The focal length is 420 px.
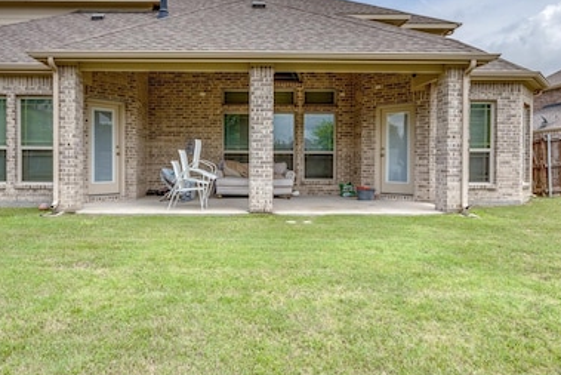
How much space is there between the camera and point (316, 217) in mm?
7793

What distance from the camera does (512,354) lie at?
282cm

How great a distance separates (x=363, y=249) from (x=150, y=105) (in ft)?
25.2

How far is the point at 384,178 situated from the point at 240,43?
17.1 feet

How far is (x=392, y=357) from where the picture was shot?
105 inches

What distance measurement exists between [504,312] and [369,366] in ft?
4.92

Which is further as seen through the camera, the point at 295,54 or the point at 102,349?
the point at 295,54

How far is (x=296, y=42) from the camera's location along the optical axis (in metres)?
7.96

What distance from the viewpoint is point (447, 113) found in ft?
27.4

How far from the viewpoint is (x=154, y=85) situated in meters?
10.8

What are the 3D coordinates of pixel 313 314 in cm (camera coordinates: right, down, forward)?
(22, 93, 324)

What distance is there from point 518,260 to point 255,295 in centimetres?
324

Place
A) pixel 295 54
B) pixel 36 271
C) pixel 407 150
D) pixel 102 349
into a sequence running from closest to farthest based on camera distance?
pixel 102 349, pixel 36 271, pixel 295 54, pixel 407 150

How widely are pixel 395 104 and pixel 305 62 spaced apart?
3.59 m

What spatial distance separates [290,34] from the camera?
8320 millimetres

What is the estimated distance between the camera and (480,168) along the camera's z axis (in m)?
10.2

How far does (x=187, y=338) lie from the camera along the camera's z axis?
2.75 m

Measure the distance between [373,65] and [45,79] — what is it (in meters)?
6.62

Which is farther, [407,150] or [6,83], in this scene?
[407,150]

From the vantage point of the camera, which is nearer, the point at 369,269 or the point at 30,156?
the point at 369,269

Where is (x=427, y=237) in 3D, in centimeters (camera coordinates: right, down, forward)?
(197, 67, 617)

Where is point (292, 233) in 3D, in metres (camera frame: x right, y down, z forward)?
(0.14, 0.65, 6.23)

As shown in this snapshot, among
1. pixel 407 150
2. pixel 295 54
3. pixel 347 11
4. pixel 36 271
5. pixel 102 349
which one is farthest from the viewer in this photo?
pixel 347 11
